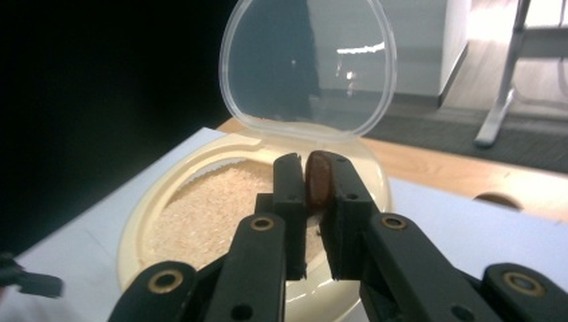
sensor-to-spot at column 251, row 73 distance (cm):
26.2
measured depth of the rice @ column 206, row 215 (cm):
22.4
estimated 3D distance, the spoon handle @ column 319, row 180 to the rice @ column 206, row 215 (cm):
15.7
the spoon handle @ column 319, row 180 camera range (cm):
8.9
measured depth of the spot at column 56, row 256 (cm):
43.5
